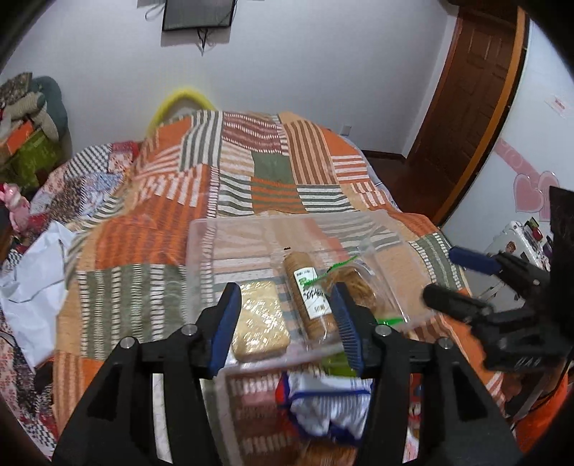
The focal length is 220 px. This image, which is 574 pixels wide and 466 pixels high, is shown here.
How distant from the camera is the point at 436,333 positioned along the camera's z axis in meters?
0.24

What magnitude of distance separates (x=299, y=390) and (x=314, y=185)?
484 millimetres

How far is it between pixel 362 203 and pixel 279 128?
35.8 centimetres

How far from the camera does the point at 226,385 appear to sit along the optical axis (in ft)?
0.59

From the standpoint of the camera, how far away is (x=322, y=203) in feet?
1.70

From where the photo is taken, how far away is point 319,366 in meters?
0.21

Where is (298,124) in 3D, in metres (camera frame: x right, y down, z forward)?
(0.036, -0.352, 0.663)

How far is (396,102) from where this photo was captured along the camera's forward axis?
159.0 cm

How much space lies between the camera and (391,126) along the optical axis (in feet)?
5.93

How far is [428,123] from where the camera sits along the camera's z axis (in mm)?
1656

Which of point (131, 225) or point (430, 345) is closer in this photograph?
point (430, 345)

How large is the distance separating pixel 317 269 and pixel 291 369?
5.40 inches

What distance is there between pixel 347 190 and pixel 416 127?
6.476 ft

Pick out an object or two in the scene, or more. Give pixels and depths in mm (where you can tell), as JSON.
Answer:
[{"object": "flat wrapped cracker block", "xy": [260, 323], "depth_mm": 198}, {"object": "white bag", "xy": [32, 283]}, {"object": "quilt", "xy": [273, 157], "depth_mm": 561}, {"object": "blue-and-white packet", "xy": [323, 405], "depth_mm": 130}, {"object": "wooden door", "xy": [477, 100]}, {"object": "white label", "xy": [309, 294], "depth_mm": 229}]

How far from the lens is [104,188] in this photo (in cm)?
60.1

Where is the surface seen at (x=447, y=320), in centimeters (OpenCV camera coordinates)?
(25.4, 14.2, 26.2)

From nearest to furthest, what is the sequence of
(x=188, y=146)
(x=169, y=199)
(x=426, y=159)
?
(x=169, y=199) → (x=188, y=146) → (x=426, y=159)

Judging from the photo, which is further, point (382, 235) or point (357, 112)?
point (357, 112)
